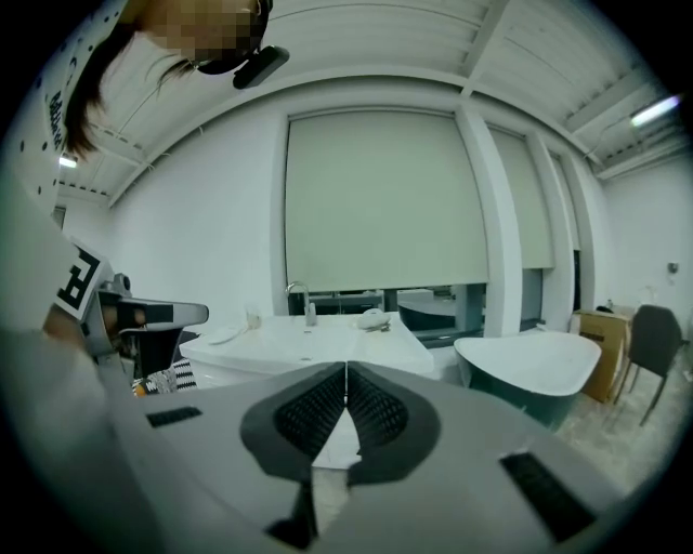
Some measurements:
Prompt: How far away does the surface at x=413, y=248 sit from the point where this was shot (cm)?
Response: 108.2cm

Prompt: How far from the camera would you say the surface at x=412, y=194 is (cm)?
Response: 107.5cm

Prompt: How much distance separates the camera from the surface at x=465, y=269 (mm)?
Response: 1055mm

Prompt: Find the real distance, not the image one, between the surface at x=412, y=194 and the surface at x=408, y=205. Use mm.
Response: 94mm

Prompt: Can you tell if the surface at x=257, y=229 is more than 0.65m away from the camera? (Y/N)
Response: Y

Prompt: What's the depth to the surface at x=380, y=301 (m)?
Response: 1.695m

